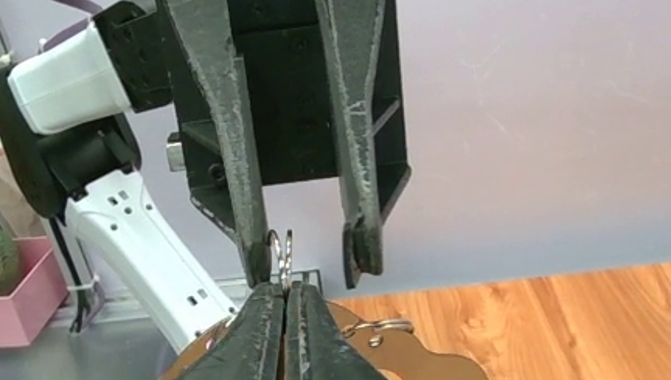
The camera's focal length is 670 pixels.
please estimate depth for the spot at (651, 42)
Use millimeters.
around 720 mm
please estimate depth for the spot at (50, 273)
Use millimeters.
around 800 mm
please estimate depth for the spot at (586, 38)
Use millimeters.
around 715 mm
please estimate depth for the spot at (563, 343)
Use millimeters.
around 698 mm
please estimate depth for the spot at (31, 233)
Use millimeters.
around 915 mm
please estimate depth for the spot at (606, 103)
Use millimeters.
around 750 mm
